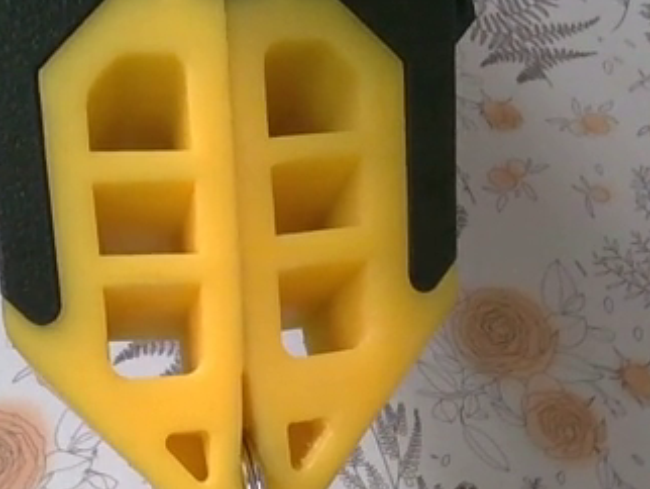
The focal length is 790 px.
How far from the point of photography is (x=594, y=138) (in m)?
0.378

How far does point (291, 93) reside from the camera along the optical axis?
0.093 meters

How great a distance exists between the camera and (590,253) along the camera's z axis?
0.339m

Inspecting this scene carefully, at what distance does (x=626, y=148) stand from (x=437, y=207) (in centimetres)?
31.1

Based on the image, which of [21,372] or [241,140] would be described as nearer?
[241,140]

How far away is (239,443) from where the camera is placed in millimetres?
88

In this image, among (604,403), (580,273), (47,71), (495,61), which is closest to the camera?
(47,71)

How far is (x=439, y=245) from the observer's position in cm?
9.4

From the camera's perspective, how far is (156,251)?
9.5 centimetres

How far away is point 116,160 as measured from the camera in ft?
0.269

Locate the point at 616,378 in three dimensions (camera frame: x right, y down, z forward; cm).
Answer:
(11.0, 5.1, 30.5)

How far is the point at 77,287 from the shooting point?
0.082 meters

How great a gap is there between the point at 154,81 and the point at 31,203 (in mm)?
19

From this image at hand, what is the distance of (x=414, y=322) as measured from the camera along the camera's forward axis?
0.094m

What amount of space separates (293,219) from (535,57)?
13.37 inches

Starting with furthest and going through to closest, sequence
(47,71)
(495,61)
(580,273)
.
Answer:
(495,61) > (580,273) > (47,71)

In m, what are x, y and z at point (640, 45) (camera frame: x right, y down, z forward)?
(0.159, -0.100, 0.420)

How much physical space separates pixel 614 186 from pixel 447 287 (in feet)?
0.956

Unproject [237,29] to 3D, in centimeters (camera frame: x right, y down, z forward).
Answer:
(-1.0, -2.3, 8.5)

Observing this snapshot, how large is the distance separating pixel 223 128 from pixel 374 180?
1.9 centimetres

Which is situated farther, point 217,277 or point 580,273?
point 580,273

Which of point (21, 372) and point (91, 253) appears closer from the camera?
point (91, 253)

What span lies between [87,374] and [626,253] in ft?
0.982
